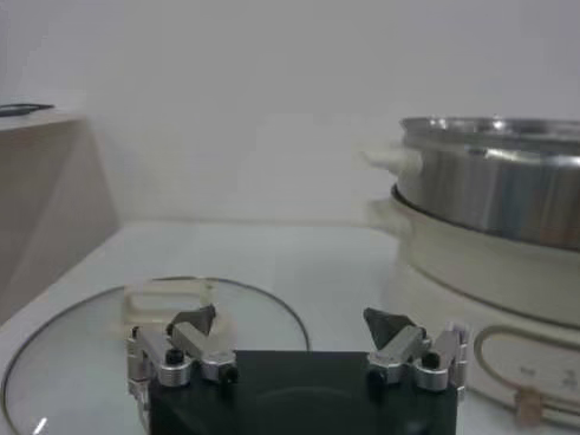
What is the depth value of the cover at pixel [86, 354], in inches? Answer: approximately 15.1 inches
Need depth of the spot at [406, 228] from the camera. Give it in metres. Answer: approximately 0.371 metres
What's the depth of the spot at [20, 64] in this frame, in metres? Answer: approximately 0.687 metres
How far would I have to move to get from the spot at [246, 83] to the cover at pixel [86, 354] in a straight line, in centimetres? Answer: approximately 49.8 centimetres
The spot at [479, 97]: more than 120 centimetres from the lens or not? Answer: no
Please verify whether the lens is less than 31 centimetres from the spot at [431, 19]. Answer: no
